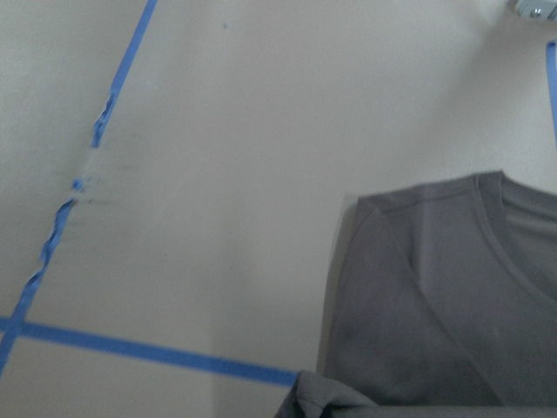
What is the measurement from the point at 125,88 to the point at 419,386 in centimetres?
33.5

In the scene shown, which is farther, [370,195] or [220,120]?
[220,120]

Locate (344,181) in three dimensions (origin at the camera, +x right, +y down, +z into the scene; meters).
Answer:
(0.054, -0.024, 0.332)

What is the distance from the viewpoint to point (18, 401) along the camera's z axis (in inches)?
10.08

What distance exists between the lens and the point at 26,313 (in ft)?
0.914

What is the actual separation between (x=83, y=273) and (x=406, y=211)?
0.812 ft

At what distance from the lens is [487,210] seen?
0.325 meters

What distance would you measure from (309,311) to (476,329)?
0.119 meters

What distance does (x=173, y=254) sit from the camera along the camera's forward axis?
0.301 m

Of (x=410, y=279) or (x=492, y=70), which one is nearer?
(x=410, y=279)

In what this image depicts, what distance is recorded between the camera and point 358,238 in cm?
31.0

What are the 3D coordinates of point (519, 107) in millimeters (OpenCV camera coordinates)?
(220, -95, 371)

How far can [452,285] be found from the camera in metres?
0.298

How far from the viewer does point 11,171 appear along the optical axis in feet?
1.059

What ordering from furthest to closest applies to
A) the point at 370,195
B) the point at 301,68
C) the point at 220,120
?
the point at 301,68 > the point at 220,120 > the point at 370,195

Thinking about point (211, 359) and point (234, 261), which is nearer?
point (211, 359)

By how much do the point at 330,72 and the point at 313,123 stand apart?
6.0 cm

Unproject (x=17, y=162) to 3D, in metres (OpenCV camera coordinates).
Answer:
(-0.211, -0.040, 0.326)

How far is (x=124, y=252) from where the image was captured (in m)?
0.300

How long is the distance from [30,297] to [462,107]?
1.262ft

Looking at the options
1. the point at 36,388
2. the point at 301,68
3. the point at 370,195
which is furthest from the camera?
the point at 301,68

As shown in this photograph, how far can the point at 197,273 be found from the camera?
0.972 ft

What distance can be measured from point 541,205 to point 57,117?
0.411m
